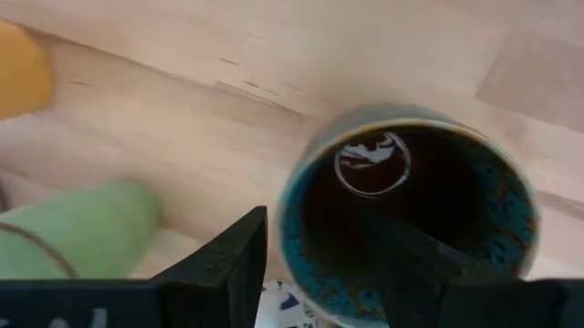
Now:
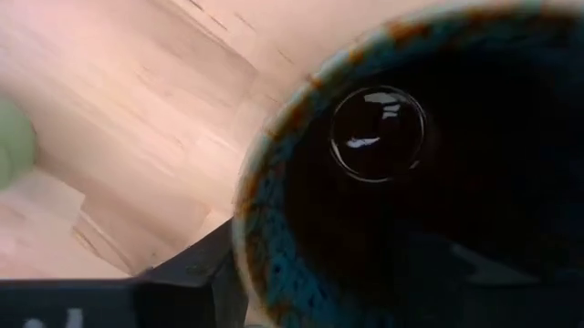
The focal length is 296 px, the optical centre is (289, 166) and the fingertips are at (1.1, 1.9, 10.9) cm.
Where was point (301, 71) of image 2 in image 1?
[338, 109]
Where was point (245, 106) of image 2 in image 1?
[298, 143]
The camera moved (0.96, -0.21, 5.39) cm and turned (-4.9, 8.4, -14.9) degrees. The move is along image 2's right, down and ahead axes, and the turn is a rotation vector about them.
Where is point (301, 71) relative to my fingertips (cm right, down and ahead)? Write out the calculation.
In image 1: (338, 109)
Lens distortion: small
Without the rotation = (338, 109) rotated by (4.9, -8.4, 14.9) degrees = (311, 93)
Disparity in y = 93 - 71 = 22 px
Pixels from centre = 93 - 166 = -73 px
Depth = (focal length * move down - pixels from centre * move ahead) / disparity = (296 * (-0.21) - (-73) * 5.39) / 22 = (-62.16 - (-393.47)) / 22 = 331.31 / 22 = 15.1 cm
Right of the camera = (x - centre x) * depth / focal length = (301 - 289) * 15.1 / 296 = 0.6 cm
Down from the camera = (y - centre y) * depth / focal length = (71 - 166) * 15.1 / 296 = -4.8 cm
From the fingertips = (right, down, depth) - fingertips = (0.6, -4.8, 15.1) - (1.1, 1.9, 10.9) = (-0.5, -6.7, 4.2) cm
Would the fingertips close on that exact spot? no
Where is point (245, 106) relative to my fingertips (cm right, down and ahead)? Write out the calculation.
In image 1: (298, 143)
Lens distortion: small, but there's too little parallax to triangulate reliably
Estimated depth ~ 16.9 cm
Right of the camera = (x - centre x) * depth / focal length = (245 - 289) * 16.9 / 296 = -2.5 cm
Down from the camera = (y - centre y) * depth / focal length = (106 - 166) * 16.9 / 296 = -3.4 cm
From the fingertips = (right, down, depth) - fingertips = (-2.5, -3.4, 16.9) - (1.1, 1.9, 10.9) = (-3.6, -5.3, 6.0) cm
Would the fingertips close on that exact spot? no
